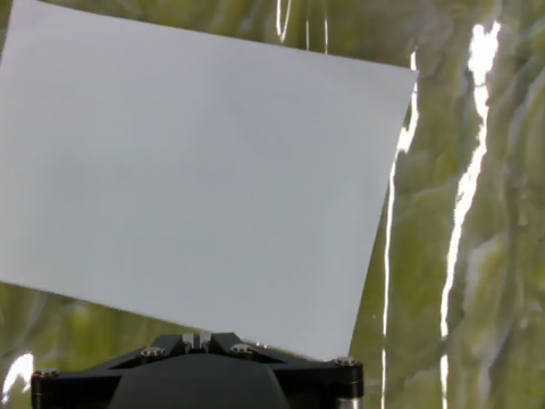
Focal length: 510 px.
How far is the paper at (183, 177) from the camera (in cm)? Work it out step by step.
Real size ≈ 21.3 cm
Opposite edges: (153, 316), (215, 36)
Size in the image = √((215 - 153)² + (316 - 36)²) = 287 px
Distance from the camera = focal length × real size / size in the image = 510 × 21.3 / 287 = 37.9 cm
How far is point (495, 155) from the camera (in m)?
0.37
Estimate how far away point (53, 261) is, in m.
0.39
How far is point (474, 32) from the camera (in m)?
0.38
